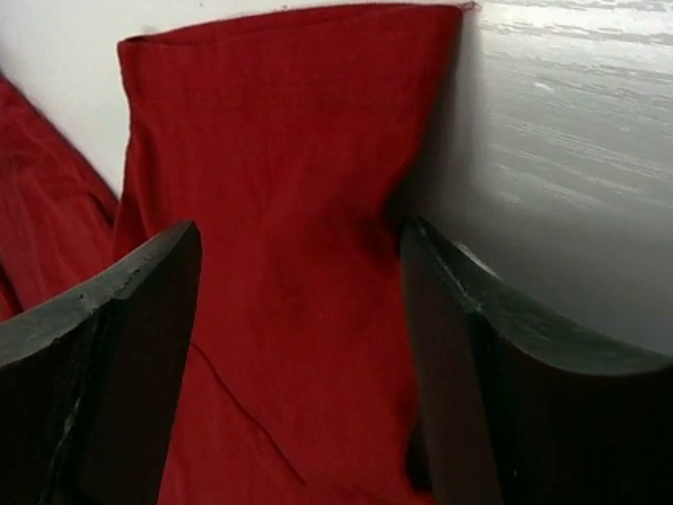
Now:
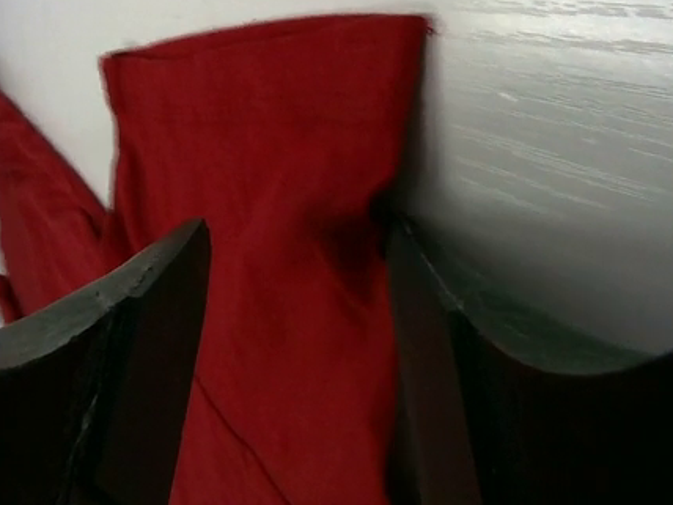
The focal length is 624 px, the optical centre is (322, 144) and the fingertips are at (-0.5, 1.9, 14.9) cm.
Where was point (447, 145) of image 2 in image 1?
[478, 131]
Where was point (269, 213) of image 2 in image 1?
[293, 196]
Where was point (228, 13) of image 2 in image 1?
[256, 0]
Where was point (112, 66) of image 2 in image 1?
[130, 52]
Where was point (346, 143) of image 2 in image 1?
[374, 129]
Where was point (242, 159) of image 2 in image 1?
[266, 144]
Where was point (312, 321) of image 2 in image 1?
[334, 303]
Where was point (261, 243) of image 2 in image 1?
[285, 225]
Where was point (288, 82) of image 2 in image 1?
[318, 68]
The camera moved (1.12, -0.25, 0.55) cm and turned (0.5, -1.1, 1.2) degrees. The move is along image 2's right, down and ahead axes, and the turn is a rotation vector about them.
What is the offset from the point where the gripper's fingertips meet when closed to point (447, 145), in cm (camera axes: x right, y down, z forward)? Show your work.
Match in image 1: (478, 131)
Lens distortion: small
Corrected for the turn = (478, 131) rotated by (-0.5, 1.1, -1.2) degrees = (491, 133)
Shift in x = 491 - 447 = 44 px
Pixels from centre = 491 - 322 = 169 px
Depth = (focal length * move right - pixels from centre * move ahead) / shift = (624 * 1.12 - 169 * 0.55) / 44 = (698.88 - 92.95) / 44 = 605.93 / 44 = 13.8 cm
Right of the camera = (x - centre x) * depth / focal length = (447 - 322) * 13.8 / 624 = 2.8 cm
Down from the camera = (y - centre y) * depth / focal length = (145 - 144) * 13.8 / 624 = 0.0 cm
Offset = (right, down, depth) - fingertips = (2.8, 0.0, 13.8) - (-0.5, 1.9, 14.9) = (3.3, -1.9, -1.1) cm
If I closed now, would that point be between the fingertips? no
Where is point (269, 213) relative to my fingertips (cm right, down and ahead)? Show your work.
Match in image 1: (293, 196)
Lens distortion: small
Corrected for the turn = (293, 196) rotated by (-0.5, 1.1, -1.2) degrees = (306, 202)
Shift in x = 306 - 269 = 37 px
Pixels from centre = 306 - 322 = -16 px
Depth = (focal length * move right - pixels from centre * move ahead) / shift = (624 * 1.12 - (-16) * 0.55) / 37 = (698.88 - (-8.8)) / 37 = 707.68 / 37 = 19.1 cm
Right of the camera = (x - centre x) * depth / focal length = (269 - 322) * 19.1 / 624 = -1.6 cm
Down from the camera = (y - centre y) * depth / focal length = (213 - 144) * 19.1 / 624 = 2.1 cm
Offset = (right, down, depth) - fingertips = (-1.6, 2.1, 19.1) - (-0.5, 1.9, 14.9) = (-1.1, 0.2, 4.2) cm
If I closed now, would that point be between the fingertips? no
